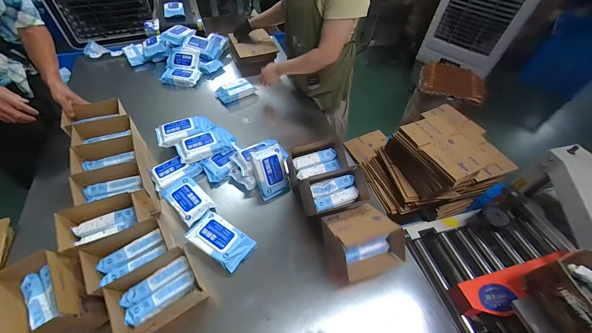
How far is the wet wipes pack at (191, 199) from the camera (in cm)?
80.8
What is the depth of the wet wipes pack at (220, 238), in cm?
73.8
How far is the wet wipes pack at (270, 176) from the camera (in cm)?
84.7
